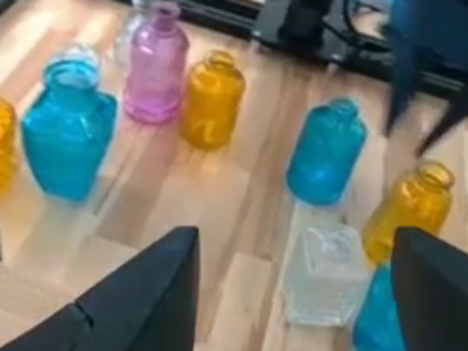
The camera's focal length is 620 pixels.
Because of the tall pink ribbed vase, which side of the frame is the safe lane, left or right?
Right
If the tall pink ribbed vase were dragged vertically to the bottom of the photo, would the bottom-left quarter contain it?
Yes
